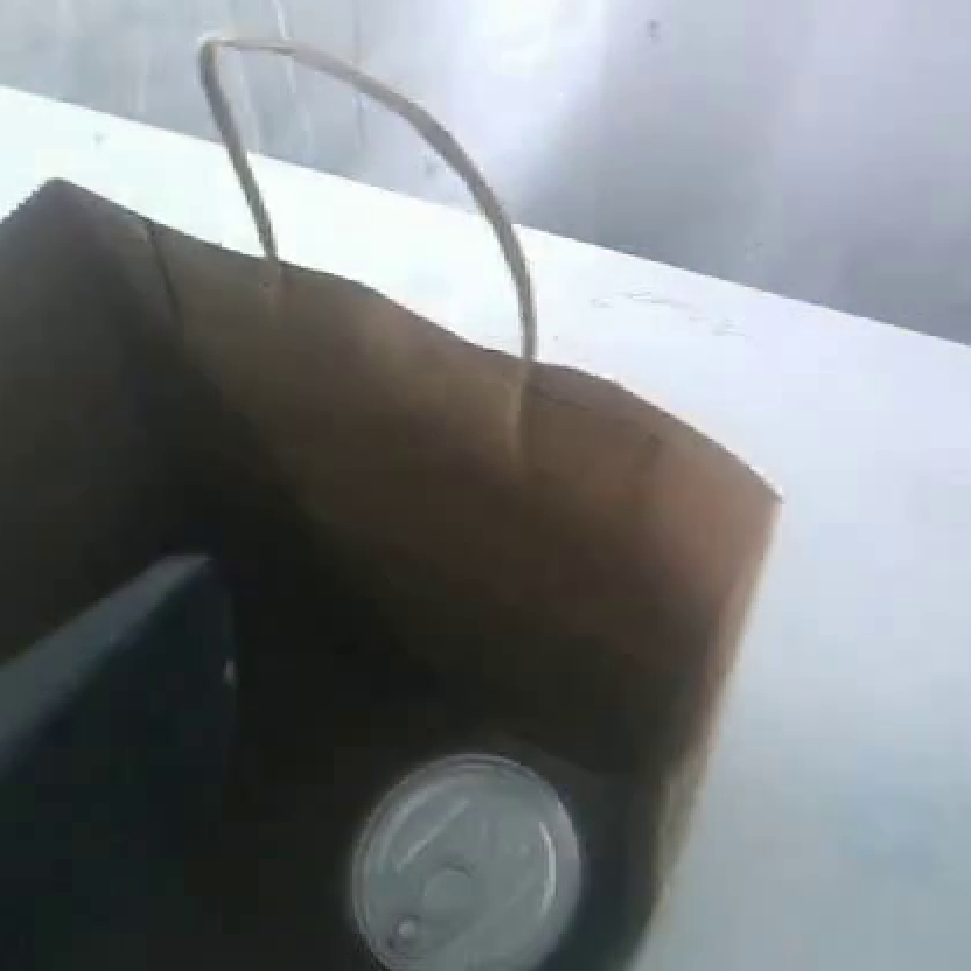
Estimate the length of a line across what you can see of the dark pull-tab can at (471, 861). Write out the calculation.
Physical size: about 8.9 cm
Opposite edges: (351, 861), (580, 861)
Size in the image = 580 - 351 = 229 px
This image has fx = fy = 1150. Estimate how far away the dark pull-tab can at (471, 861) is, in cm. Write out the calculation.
Depth = focal length * physical size / size in the image = 1150 * 8.9 / 229 = 44.7 cm
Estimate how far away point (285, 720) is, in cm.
49.0
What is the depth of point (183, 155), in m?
0.72
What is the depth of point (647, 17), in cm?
64.6
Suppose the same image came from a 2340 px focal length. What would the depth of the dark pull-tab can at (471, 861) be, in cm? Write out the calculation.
Depth = focal length * physical size / size in the image = 2340 * 8.9 / 229 = 90.9 cm
